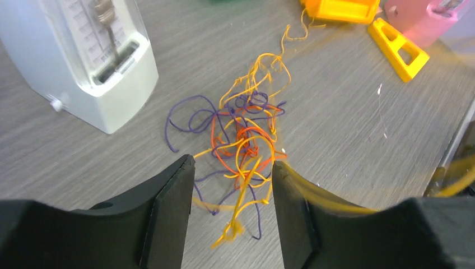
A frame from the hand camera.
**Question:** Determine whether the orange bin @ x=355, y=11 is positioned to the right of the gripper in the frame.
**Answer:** Yes.

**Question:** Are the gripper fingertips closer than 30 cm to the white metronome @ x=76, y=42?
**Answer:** Yes.

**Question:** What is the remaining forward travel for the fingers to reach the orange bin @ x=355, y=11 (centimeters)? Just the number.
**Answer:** 34.2

